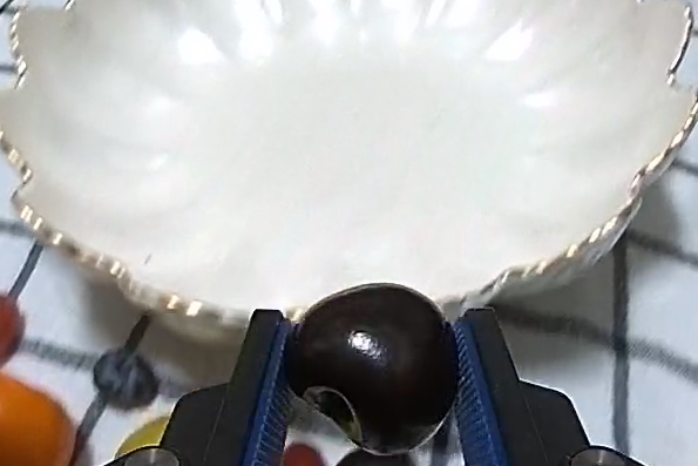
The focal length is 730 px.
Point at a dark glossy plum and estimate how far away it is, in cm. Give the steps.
Pixel: (371, 356)
Opposite edges: (315, 307), (445, 417)
Size in pixels = sqrt((445 - 315)**2 + (417 - 307)**2) = 170 px
Physical size ~ 2.6 cm
Distance = focal length * physical size / size in pixels = 730 * 2.6 / 170 = 11.2 cm
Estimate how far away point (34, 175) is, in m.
0.236
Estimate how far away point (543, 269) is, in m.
0.194
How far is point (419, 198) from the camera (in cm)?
28.7
